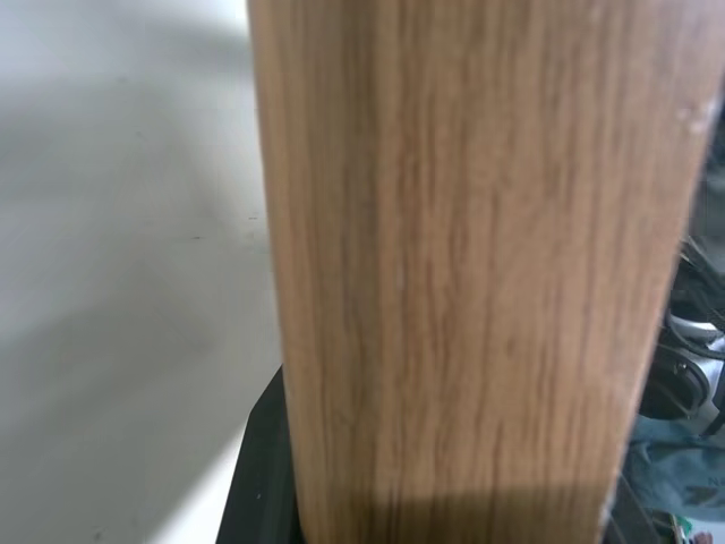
(1) For my depth test, please say which of the spot at pixel [209, 238] and the spot at pixel [461, 489] is the farther object.
Solution: The spot at pixel [209, 238].
(2) Estimate the camera's range to the spot at pixel [204, 241].
Solution: 6.6in.
(3) Estimate how far from the lens the spot at pixel [291, 479] is.
Solution: 2.4in.
(4) Distance from camera: which is greater, the spot at pixel [293, 523] or the spot at pixel [163, 238]?
Solution: The spot at pixel [163, 238].
(5) What's the camera's distance to the spot at pixel [269, 438]?
Solution: 2.6in.
(6) What's the as-the-crow-flies distance from the spot at pixel [269, 438] to the spot at pixel [163, 238]?
Solution: 4.4in.
